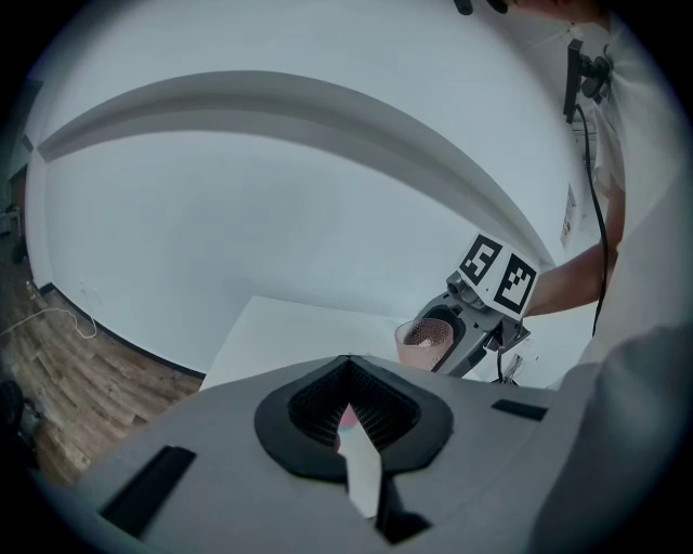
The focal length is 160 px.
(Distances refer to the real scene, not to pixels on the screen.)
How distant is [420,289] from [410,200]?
419mm

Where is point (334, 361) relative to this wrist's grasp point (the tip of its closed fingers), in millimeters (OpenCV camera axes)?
(-17, 0, -13)

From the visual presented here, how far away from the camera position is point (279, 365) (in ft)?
1.11

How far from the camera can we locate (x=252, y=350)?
0.35 m

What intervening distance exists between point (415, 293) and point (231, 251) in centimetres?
83.6

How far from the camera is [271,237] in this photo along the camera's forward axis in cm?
56.6

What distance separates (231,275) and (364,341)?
57.8 cm

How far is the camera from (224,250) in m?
0.55

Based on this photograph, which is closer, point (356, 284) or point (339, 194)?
point (339, 194)

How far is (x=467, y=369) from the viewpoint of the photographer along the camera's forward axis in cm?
15.4

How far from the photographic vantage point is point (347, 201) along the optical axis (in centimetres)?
57.2

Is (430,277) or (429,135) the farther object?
(430,277)

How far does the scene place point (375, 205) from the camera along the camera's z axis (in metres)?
0.59

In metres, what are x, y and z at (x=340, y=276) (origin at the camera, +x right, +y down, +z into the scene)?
(-0.030, -0.006, 0.667)

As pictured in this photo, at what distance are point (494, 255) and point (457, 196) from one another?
0.72 m

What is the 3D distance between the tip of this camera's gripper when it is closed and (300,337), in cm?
39.5

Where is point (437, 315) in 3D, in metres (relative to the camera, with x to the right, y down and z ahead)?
(0.136, 0.057, 0.226)

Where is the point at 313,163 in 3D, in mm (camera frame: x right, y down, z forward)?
(-122, -406, 505)

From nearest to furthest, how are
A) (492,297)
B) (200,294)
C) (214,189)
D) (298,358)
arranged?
(492,297), (298,358), (214,189), (200,294)

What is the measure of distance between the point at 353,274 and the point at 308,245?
0.717 feet

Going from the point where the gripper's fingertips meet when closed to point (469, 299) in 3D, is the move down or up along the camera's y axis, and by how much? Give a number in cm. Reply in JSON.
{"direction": "up", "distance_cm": 2.7}

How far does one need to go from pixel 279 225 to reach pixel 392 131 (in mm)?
546

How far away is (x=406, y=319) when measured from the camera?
779 mm

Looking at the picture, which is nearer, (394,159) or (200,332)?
(394,159)

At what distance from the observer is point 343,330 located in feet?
1.81

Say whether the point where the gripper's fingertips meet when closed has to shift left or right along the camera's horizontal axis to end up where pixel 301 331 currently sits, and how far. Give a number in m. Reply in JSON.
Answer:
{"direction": "left", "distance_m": 0.151}

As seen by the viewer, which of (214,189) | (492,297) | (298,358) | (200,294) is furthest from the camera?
(200,294)
